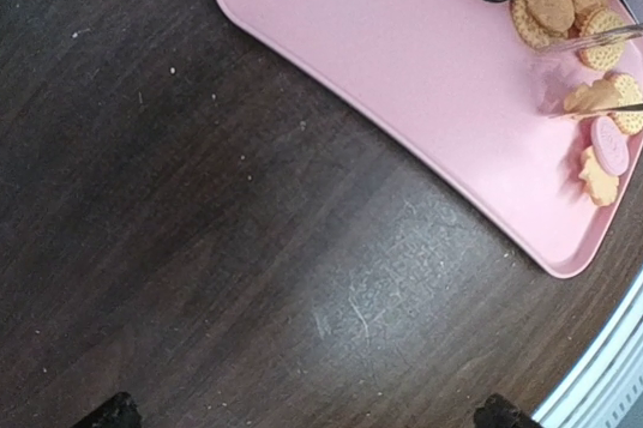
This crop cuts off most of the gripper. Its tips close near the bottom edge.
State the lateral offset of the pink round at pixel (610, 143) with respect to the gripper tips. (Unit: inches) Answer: Around 8.4 in right.
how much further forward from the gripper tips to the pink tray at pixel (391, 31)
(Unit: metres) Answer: 0.171 m or so.
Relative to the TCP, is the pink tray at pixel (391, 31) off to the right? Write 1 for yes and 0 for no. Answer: 1
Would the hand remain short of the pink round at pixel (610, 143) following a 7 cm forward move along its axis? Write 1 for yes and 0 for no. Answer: 1
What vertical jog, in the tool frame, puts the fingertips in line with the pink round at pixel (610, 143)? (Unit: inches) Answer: Shift 1.6 in up.
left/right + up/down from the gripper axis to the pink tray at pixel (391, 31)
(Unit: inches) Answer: Move the gripper 1.8 in right and 3.7 in up.
